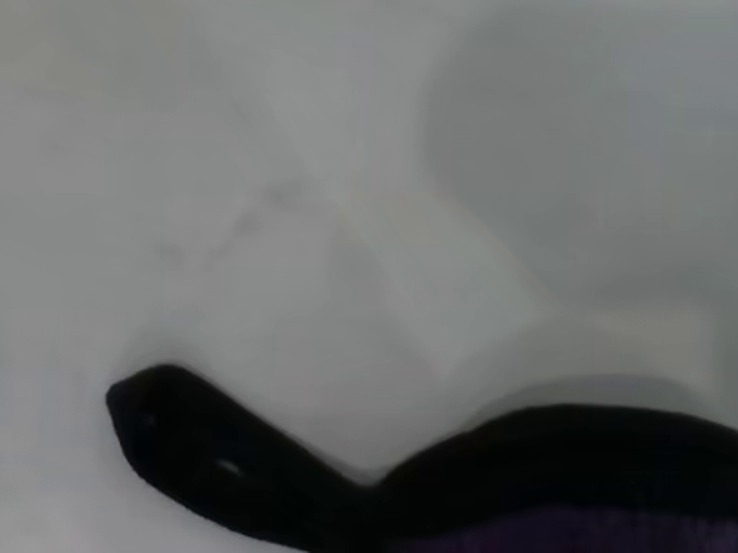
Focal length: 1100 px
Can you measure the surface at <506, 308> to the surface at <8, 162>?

9.5 centimetres

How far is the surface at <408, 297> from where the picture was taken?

20.5 centimetres

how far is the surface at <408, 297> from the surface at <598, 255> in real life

3.7 centimetres

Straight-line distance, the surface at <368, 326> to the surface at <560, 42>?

6.3 centimetres

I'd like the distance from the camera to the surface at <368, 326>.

20.5 centimetres

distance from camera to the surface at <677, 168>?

20.8 centimetres

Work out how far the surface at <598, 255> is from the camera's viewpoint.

20.8 centimetres

